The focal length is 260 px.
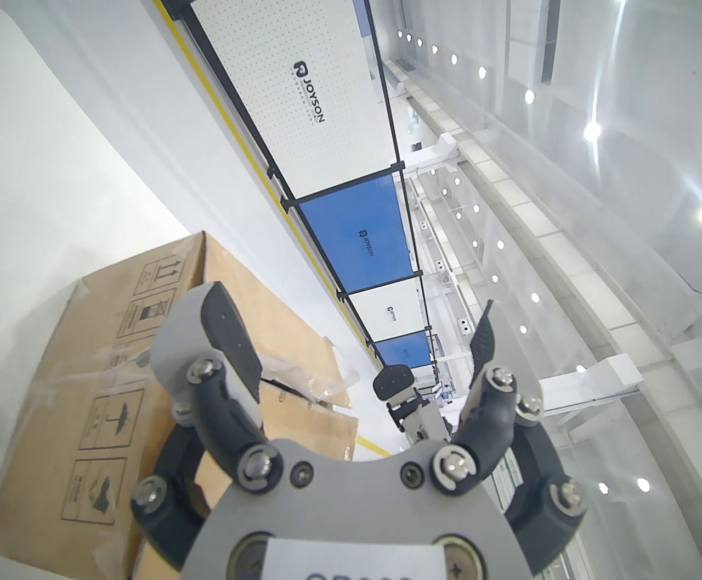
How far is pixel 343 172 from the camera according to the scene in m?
2.31

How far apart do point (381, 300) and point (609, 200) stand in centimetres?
410.0

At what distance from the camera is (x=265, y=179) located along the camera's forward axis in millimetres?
2222

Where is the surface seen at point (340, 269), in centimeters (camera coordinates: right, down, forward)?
(-21.3, -24.9, 322.0)

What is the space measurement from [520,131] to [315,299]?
5.70 metres

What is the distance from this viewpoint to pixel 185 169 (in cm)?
132.6

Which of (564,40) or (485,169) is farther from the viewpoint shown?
(485,169)

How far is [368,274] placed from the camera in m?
3.32

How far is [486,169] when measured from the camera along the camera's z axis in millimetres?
5998

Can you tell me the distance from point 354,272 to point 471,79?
6.06 metres

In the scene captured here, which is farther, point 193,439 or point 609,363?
point 609,363

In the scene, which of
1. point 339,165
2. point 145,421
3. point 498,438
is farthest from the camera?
point 339,165

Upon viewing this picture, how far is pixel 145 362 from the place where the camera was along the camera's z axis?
16.5 centimetres

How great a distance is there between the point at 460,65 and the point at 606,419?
8167 mm

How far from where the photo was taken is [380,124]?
2.05 metres

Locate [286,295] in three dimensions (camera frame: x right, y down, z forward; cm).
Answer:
(-58.5, 4.0, 215.1)

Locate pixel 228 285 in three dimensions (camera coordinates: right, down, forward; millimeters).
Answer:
(-116, -5, 234)

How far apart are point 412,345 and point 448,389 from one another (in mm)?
2290

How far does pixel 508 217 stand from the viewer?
5.97m

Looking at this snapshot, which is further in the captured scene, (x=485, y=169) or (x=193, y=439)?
(x=485, y=169)

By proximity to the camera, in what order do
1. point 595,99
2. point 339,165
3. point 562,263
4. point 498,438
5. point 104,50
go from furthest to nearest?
point 562,263
point 595,99
point 339,165
point 104,50
point 498,438

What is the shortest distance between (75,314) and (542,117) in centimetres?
664.8

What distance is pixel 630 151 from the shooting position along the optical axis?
3.42 metres
